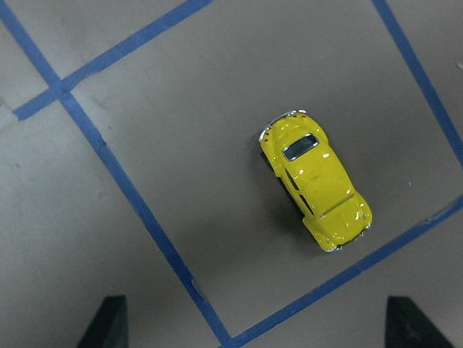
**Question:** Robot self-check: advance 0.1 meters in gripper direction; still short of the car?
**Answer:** Yep.

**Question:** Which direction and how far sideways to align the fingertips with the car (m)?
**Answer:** Right: 0.041 meters.

